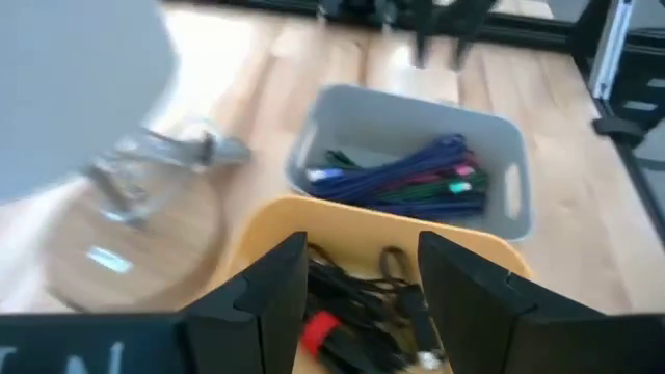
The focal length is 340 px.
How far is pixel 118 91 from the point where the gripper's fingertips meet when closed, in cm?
12.5

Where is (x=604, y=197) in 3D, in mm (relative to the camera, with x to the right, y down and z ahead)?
(304, 9, 376)

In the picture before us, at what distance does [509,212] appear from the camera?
0.955 feet

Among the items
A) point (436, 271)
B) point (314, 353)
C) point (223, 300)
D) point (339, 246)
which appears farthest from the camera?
point (339, 246)

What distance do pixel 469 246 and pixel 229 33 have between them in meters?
0.491

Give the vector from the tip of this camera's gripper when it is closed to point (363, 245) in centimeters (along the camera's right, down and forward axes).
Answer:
(1.3, 2.6, 16.5)

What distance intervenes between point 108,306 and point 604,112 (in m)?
0.620

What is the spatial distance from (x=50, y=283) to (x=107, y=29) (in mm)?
223

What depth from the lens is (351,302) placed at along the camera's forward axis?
0.262 m

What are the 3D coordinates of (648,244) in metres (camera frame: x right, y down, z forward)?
(0.322, 0.056, 0.342)

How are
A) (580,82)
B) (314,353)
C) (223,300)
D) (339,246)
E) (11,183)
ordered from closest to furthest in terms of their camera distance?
(223,300), (11,183), (314,353), (339,246), (580,82)

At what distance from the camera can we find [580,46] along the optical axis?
53.2 cm

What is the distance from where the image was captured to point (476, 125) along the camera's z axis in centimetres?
33.0

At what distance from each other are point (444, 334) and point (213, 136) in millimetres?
302

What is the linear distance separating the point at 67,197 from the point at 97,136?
25.7cm

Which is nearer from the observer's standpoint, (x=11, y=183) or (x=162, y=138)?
(x=11, y=183)

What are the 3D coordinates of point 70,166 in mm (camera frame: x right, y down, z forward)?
(-113, -10, 142)

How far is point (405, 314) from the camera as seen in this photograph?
26.3 centimetres

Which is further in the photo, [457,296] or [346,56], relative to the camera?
[346,56]

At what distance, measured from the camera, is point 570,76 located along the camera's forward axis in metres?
0.518

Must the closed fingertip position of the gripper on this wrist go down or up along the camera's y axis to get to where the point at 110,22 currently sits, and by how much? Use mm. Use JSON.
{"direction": "up", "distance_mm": 87}

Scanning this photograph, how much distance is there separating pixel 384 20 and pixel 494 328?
57.9 cm

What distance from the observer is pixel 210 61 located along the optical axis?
1.599 feet

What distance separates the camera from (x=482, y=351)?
0.229 feet

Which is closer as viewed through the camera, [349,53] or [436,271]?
[436,271]

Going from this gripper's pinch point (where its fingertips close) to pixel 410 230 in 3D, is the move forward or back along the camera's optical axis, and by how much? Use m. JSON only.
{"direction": "forward", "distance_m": 0.142}

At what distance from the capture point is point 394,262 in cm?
28.2
